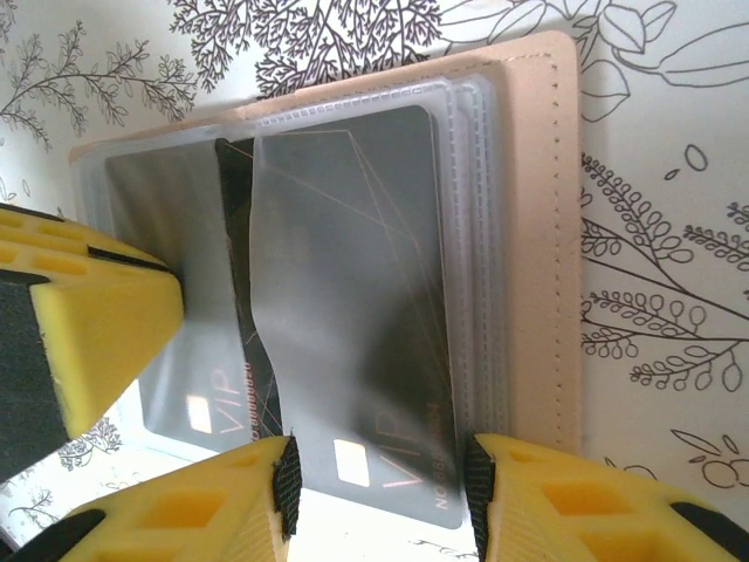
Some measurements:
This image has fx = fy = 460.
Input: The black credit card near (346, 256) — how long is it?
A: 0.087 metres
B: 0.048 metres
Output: A
